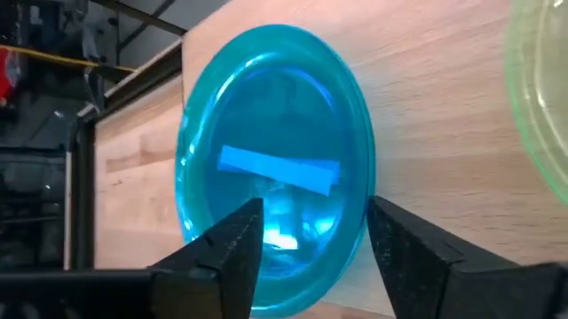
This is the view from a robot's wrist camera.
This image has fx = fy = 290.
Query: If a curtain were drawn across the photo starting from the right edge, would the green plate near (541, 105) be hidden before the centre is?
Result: Yes
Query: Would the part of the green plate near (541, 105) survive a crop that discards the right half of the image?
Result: No
